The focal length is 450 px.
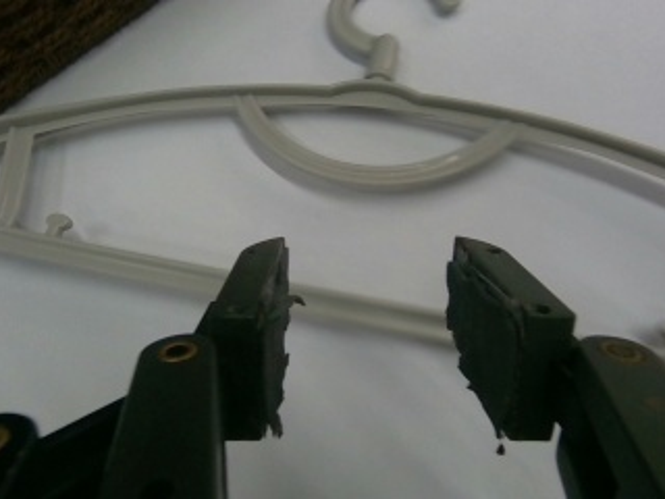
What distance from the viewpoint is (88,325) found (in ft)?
0.580

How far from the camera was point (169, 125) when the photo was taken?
0.687 feet

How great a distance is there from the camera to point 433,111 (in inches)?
7.45

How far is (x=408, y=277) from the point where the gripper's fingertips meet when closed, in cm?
6.1

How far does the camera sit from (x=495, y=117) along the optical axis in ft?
0.598

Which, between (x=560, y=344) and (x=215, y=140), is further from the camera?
(x=215, y=140)

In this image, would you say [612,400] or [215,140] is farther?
[215,140]

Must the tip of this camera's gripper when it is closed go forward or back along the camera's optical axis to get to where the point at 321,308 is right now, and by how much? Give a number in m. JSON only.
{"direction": "forward", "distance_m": 0.055}

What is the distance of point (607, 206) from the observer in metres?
0.173

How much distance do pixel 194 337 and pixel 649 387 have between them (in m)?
0.068

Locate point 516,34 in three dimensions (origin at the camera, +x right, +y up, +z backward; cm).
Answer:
(8.6, 10.0, -21.0)

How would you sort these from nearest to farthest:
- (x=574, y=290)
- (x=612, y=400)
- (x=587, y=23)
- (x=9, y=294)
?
(x=612, y=400)
(x=574, y=290)
(x=9, y=294)
(x=587, y=23)

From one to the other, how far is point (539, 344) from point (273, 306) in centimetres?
4.6

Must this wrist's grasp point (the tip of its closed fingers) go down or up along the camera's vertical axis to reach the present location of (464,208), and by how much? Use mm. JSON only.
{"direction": "up", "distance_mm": 25}

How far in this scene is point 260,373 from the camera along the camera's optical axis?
0.075 metres

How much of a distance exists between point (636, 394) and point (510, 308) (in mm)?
22

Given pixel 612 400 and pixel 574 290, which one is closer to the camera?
pixel 612 400

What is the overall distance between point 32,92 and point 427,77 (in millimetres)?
195

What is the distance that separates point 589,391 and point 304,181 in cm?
14.4

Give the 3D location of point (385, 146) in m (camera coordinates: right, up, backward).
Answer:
(0.023, 0.044, -0.193)

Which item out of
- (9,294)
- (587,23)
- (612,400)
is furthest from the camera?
(587,23)

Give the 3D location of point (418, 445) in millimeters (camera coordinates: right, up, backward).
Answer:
(28, -65, -148)

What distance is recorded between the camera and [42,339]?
177mm

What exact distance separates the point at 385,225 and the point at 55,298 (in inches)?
5.41

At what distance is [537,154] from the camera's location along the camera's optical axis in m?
0.184

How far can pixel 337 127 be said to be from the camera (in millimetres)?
199

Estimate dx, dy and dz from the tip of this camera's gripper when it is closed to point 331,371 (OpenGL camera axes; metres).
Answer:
(-0.009, -0.035, -0.048)
